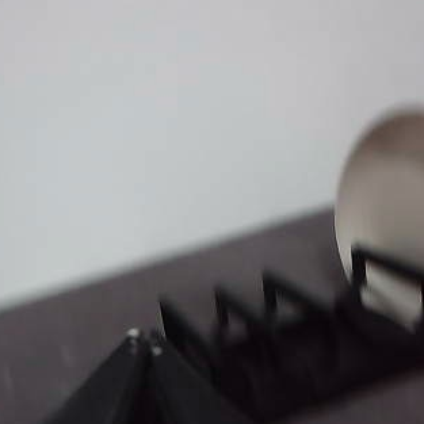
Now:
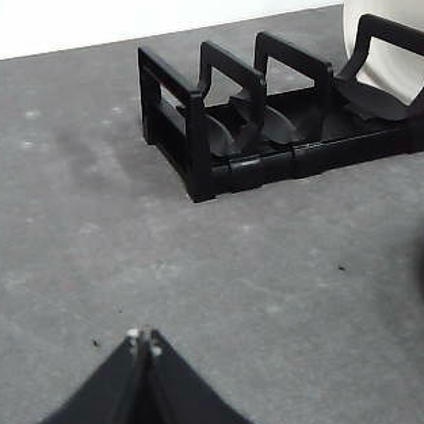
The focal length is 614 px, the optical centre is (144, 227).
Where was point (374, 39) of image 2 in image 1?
[369, 262]
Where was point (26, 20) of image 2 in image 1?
[57, 259]
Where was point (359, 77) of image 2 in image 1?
[362, 295]
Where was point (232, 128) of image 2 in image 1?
[254, 363]
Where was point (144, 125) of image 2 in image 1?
hidden
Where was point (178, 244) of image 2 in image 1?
out of view
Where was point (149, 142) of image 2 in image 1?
hidden
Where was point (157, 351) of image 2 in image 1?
on the gripper
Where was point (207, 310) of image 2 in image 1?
out of view
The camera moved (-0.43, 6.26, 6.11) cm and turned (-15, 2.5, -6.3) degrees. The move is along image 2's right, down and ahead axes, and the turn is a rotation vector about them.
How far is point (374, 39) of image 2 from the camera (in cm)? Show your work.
Same point in image 1: (369, 262)
Lens distortion: small
Without the rotation = (369, 262) rotated by (15, -2.5, 6.3) degrees = (346, 124)
Disparity in y = 124 − 39 = 85 px
Pixels from centre = 124 − 227 = -103 px
Depth = (focal length × move down − pixels from centre × move ahead) / disparity = (614 × 6.26 − (-103) × 6.11) / 85 = (3843.64 − (-629.33)) / 85 = 4472.97 / 85 = 52.6 cm
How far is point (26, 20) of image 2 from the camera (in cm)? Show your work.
Same point in image 1: (57, 259)
Lens distortion: small
Without the rotation = (57, 259) rotated by (15, -2.5, 6.3) degrees = (33, 85)
Disparity in y = 85 − 20 = 65 px
Pixels from centre = 85 − 227 = -142 px
Depth = (focal length × move down − pixels from centre × move ahead) / disparity = (614 × 6.26 − (-142) × 6.11) / 65 = (3843.64 − (-867.62)) / 65 = 4711.26 / 65 = 72.5 cm
